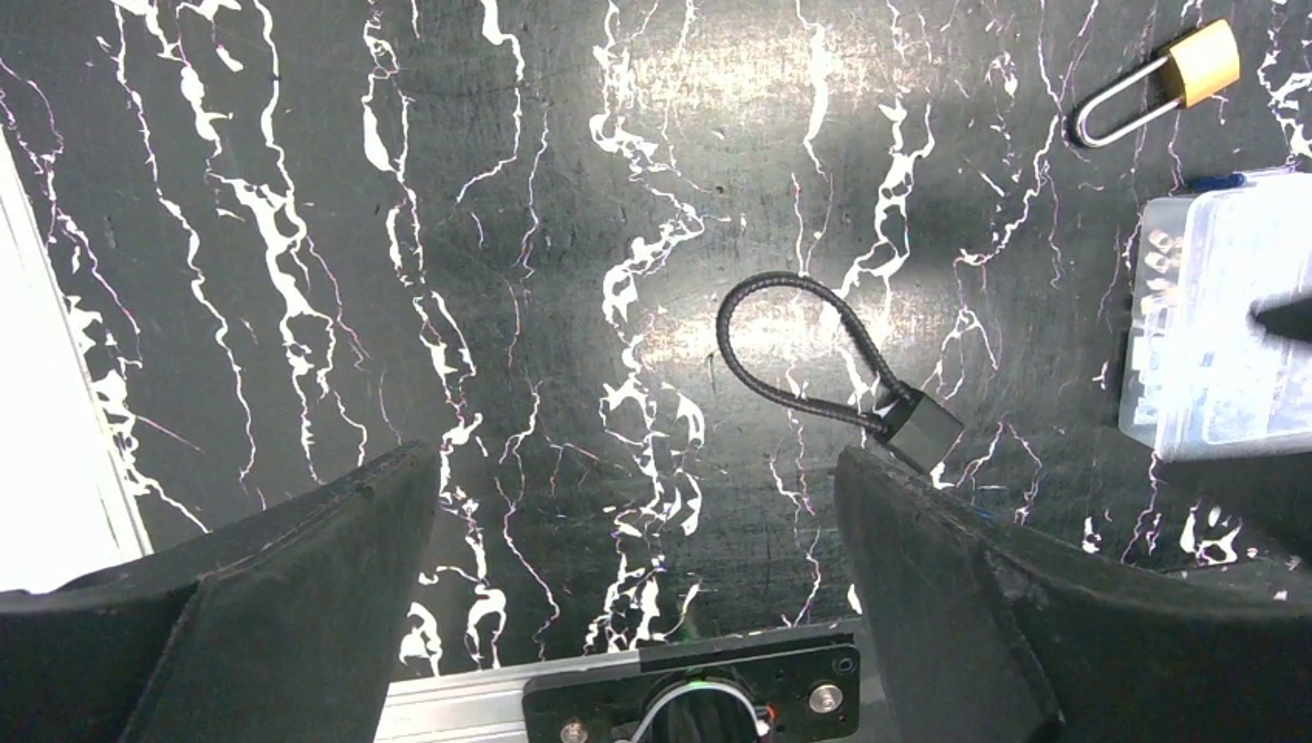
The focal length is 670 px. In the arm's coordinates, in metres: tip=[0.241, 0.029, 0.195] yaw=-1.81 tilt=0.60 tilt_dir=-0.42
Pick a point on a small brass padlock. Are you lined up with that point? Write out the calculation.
Small brass padlock: pixel (1195, 62)
Where the gripper would land if it went straight down: (592, 309)
Offset right in the picture ≈ 0.276 m
Offset up in the picture ≈ 0.112 m
Picture right, in the arm's axes = (cos(yaw), sin(yaw)) = (cos(-1.81), sin(-1.81)) = (-0.237, -0.972)
Picture up, in the arm's axes = (-sin(yaw), cos(yaw)) = (0.972, -0.237)
Move = offset right · picture right + offset up · picture up = 0.276 · (-0.237, -0.972) + 0.112 · (0.972, -0.237) = (0.043, -0.295) m
Target = tip + move = (0.241, 0.029) + (0.043, -0.295) = (0.284, -0.266) m
Length of the move = √(0.043² + (-0.295)²) = 0.298 m
Lined up (within 0.02 m)? 0.298 ≥ 0.02, so no
